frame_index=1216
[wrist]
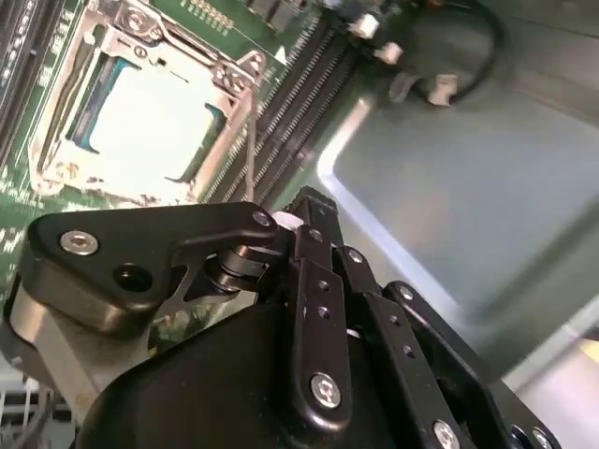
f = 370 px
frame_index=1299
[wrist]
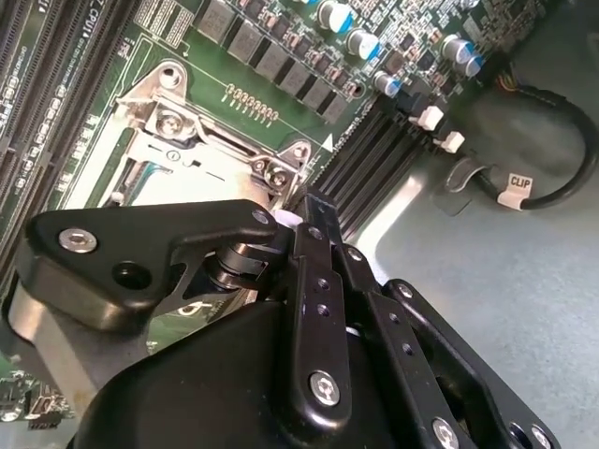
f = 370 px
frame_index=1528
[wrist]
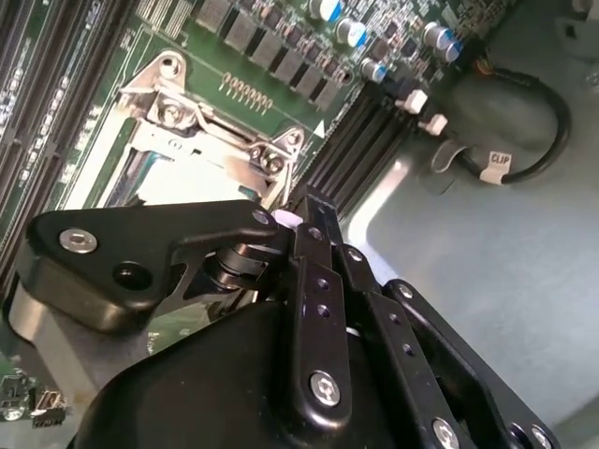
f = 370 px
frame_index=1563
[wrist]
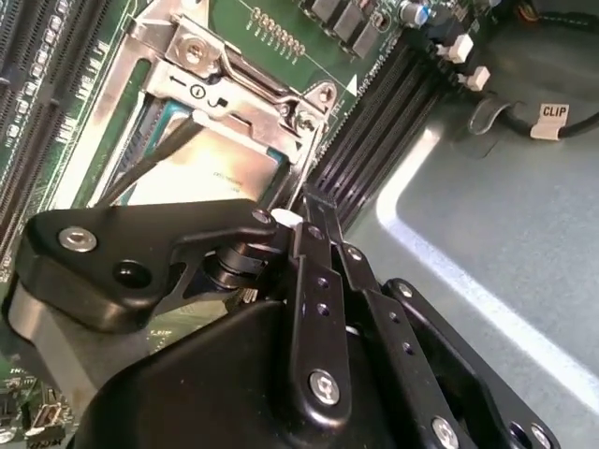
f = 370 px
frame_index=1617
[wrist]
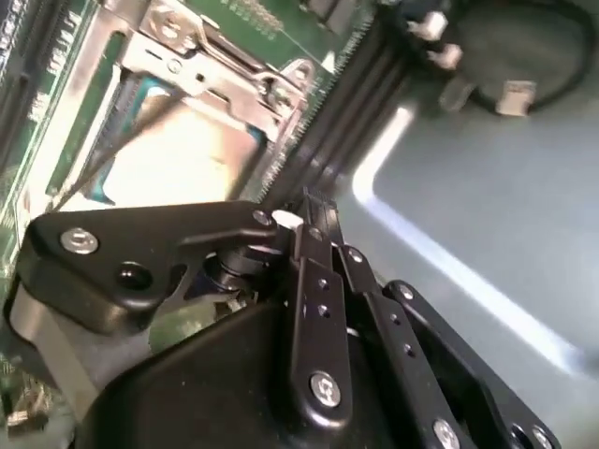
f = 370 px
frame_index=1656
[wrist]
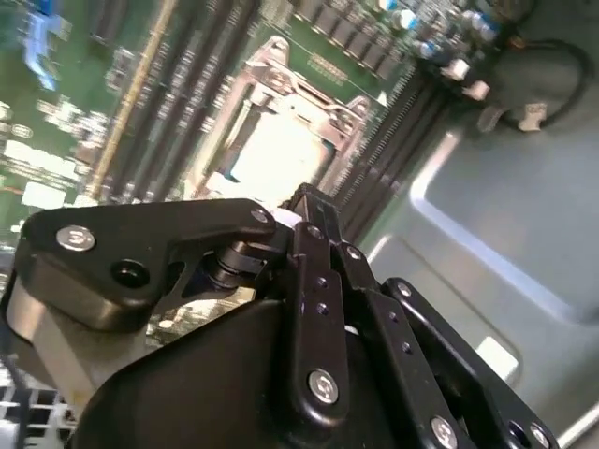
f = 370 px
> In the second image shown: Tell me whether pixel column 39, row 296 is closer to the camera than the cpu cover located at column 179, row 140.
Yes
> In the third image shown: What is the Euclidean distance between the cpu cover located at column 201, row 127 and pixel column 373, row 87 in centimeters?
Approx. 7.3 centimetres
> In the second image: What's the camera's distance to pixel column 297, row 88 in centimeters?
Approx. 12.7 centimetres
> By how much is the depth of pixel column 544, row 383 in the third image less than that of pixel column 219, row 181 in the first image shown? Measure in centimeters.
6.9 centimetres
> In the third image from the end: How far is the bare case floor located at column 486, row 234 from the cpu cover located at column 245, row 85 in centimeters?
Approx. 11.3 centimetres
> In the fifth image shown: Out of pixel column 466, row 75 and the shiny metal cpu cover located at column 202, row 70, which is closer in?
The shiny metal cpu cover located at column 202, row 70
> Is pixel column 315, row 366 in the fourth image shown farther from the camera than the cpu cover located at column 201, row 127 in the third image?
No
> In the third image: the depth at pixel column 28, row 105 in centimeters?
Approx. 10.6 centimetres
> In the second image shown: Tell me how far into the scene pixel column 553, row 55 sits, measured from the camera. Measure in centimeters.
Approx. 14.8 centimetres
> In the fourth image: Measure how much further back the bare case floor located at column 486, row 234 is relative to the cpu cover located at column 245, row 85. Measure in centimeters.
Approx. 4.0 centimetres
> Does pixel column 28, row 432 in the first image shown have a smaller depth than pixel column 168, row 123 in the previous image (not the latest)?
No
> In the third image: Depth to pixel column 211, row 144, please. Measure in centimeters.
Approx. 13.4 centimetres
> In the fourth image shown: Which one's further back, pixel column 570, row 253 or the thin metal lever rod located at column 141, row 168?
Pixel column 570, row 253
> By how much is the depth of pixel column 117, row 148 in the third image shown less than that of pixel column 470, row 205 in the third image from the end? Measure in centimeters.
3.6 centimetres
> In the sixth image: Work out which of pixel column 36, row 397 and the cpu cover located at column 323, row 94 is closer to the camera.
The cpu cover located at column 323, row 94
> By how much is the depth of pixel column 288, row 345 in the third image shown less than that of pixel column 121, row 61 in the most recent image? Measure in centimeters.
8.9 centimetres
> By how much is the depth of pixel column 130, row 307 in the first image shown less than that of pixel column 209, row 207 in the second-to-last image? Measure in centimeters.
3.7 centimetres
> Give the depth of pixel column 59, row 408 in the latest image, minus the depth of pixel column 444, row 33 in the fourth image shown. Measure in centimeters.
10.4 centimetres
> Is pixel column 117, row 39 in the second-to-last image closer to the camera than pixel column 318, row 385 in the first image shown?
No
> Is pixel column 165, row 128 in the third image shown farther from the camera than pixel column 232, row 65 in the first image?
No
